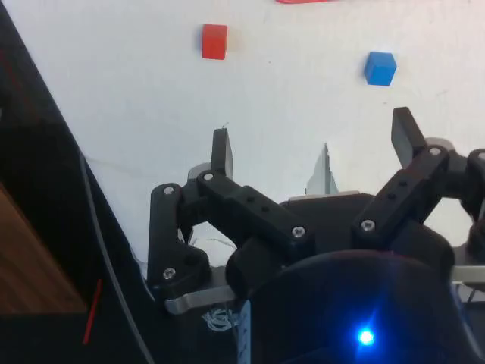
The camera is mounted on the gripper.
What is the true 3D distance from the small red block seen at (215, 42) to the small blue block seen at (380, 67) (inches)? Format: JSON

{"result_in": 8.0}

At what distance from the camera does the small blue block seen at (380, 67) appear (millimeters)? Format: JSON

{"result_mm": 568}

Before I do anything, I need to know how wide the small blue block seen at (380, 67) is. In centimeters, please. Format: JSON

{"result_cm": 4.3}

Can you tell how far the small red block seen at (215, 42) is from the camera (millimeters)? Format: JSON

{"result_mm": 548}

